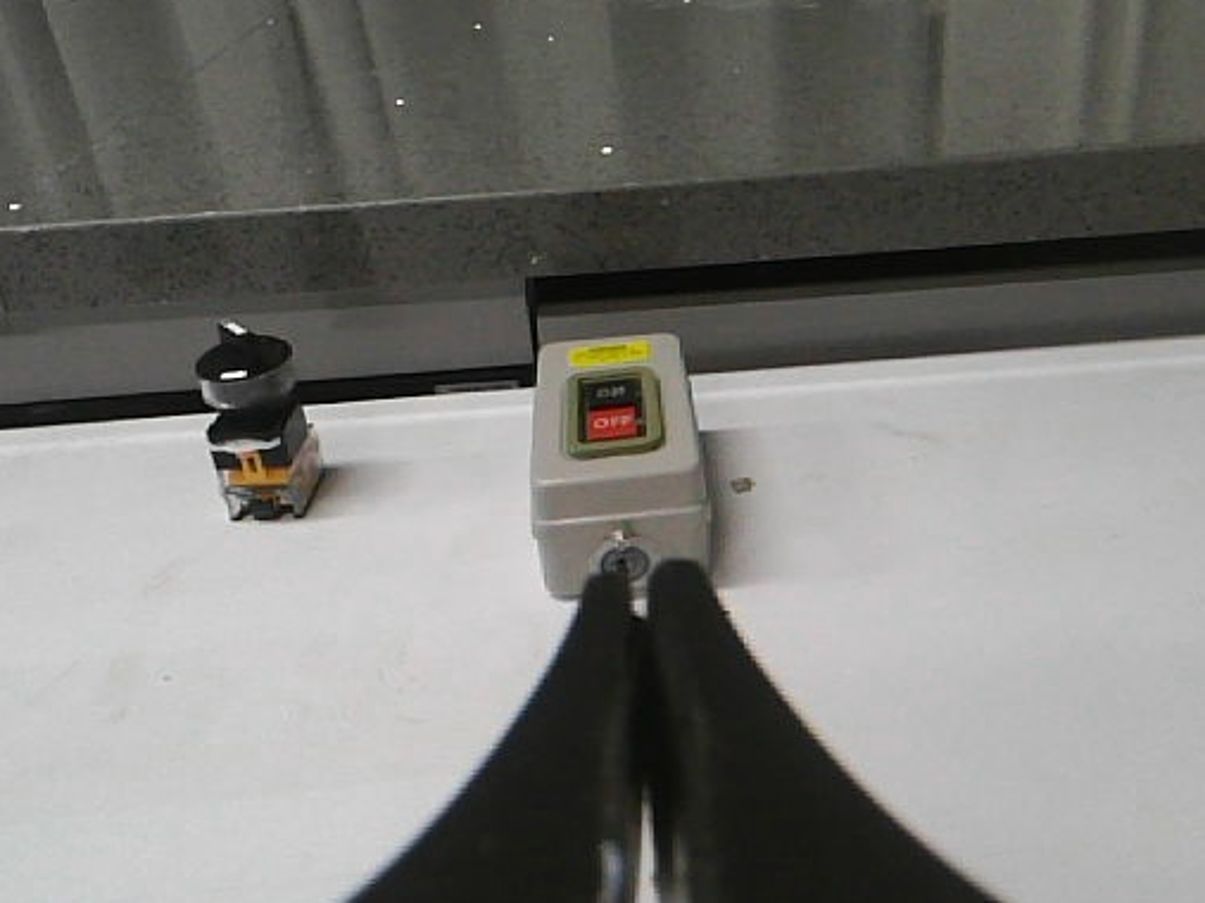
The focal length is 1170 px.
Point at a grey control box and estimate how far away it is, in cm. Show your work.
Position in the image: (619, 464)
Endpoints: (530, 473), (703, 457)
Span in pixels = √((703 - 530)² + (473 - 457)²) = 174 px
Actual span ≈ 5.6 cm
Distance = focal length · actual span / span in pixels = 1170 · 5.6 / 174 = 37.7 cm
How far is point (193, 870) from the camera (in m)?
0.31
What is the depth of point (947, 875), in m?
0.07
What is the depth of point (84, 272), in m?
0.50
